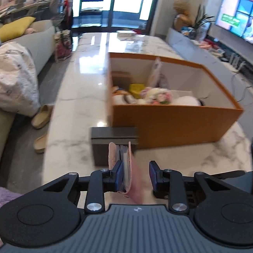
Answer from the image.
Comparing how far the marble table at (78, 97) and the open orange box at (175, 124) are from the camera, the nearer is the open orange box.
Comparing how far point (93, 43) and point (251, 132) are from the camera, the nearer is point (93, 43).
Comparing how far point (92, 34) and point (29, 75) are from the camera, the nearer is point (29, 75).
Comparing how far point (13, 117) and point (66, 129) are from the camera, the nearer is point (66, 129).
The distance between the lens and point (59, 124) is thirty-one centimetres.
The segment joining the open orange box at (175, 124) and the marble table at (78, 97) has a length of twenty-seven centimetres.
